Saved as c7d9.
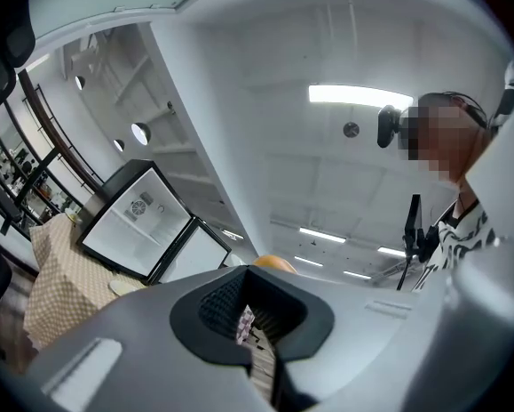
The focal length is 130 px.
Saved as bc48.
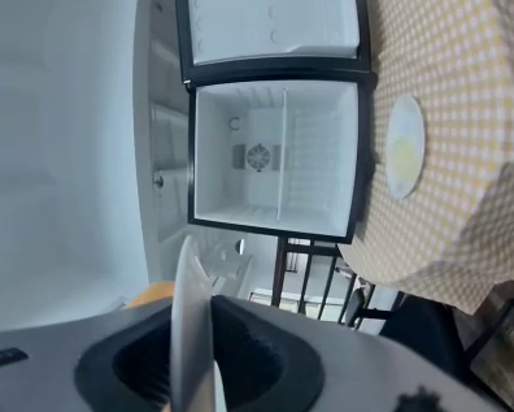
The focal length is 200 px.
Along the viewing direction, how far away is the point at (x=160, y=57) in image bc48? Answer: approx. 10.1 feet
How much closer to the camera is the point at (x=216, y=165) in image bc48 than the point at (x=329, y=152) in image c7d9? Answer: 5.8 feet
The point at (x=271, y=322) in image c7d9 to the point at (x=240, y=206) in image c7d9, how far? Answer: approx. 8.9 feet
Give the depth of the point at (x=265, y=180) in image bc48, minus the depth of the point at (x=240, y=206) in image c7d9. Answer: -6.8 feet
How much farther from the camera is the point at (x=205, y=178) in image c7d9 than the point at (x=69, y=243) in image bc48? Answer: 9.2 feet
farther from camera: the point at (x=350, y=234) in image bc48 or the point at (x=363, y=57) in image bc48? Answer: the point at (x=350, y=234) in image bc48
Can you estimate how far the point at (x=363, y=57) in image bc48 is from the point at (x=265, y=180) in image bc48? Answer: approx. 1.5 feet
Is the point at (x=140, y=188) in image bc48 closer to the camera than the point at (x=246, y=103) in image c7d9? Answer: yes
